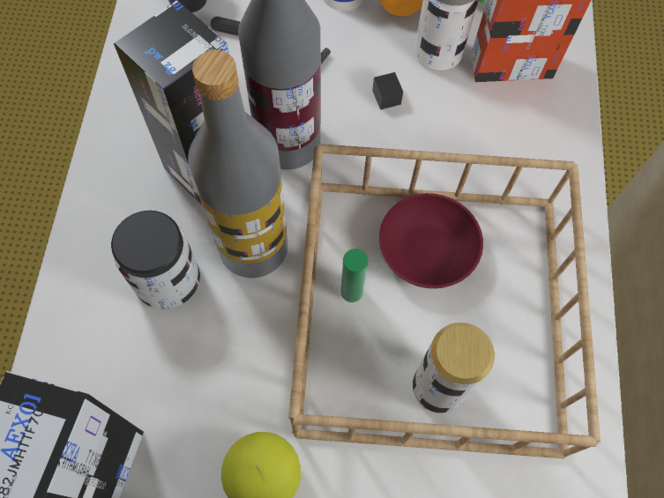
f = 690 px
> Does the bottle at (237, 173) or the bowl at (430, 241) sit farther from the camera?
I think the bowl.
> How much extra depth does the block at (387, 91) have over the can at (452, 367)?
The gap is 9.5 inches.
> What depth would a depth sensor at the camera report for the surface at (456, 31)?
It's roughly 30.8 inches from the lens.
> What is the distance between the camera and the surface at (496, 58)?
Roughly 31.7 inches from the viewpoint.
